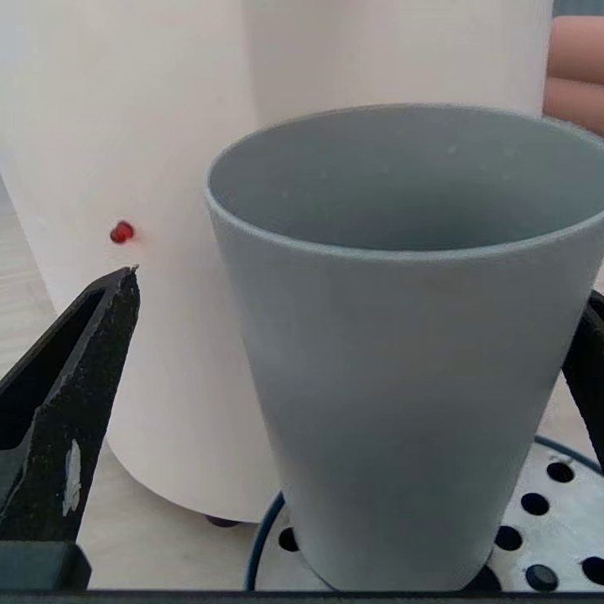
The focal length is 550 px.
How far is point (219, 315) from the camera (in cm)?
16.3
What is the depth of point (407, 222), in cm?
13.0
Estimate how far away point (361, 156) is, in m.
0.124
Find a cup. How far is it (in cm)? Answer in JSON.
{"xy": [416, 335], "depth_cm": 7.6}
